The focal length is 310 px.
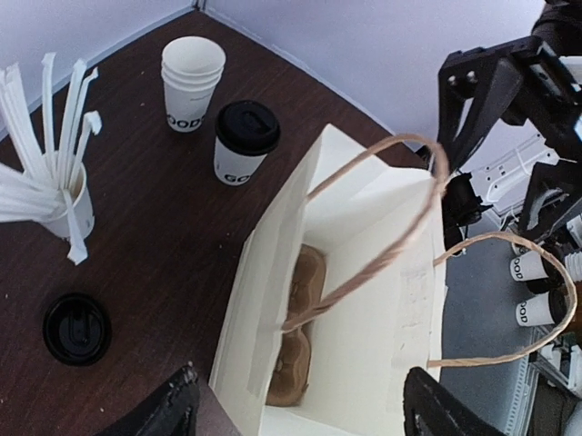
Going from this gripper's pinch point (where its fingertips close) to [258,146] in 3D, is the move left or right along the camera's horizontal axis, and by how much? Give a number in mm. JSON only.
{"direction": "left", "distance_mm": 52}

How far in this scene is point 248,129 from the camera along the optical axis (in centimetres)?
36.7

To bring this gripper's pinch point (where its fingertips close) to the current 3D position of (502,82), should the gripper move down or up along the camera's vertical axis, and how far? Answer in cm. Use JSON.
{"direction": "up", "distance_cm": 12.7}

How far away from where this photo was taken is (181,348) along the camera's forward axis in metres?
0.354

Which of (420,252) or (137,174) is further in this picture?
(137,174)

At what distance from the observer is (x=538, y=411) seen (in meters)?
0.552

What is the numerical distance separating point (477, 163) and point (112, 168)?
797mm

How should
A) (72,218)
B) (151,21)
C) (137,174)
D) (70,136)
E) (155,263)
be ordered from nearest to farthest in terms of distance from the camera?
(72,218) → (70,136) → (155,263) → (137,174) → (151,21)

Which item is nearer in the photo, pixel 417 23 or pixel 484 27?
pixel 484 27

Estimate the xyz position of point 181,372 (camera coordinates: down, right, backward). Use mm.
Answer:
(46, -37, -85)

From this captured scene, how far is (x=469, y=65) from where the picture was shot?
0.143m

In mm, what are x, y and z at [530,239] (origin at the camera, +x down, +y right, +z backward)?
(8, 160, -171)

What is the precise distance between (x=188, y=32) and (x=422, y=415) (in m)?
0.755

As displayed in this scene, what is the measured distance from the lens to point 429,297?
0.205 m

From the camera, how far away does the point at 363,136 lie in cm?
62.7

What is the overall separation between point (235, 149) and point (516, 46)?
1.041 ft

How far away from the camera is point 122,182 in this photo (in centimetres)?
40.0

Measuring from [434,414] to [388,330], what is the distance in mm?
177

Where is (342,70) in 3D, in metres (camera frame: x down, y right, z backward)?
(-0.376, 0.103, -0.663)

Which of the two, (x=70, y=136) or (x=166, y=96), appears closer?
(x=70, y=136)

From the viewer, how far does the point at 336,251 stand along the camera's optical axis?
40.5 centimetres

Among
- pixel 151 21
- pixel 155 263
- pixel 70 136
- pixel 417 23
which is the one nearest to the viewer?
pixel 70 136

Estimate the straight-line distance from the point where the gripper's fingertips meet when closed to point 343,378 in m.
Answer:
0.210

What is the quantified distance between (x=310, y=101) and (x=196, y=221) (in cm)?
35.8

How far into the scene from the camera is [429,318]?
0.197m

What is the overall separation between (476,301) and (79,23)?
97.1 cm

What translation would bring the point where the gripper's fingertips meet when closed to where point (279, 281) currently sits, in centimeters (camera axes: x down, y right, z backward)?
(-2.2, -1.3, -8.2)
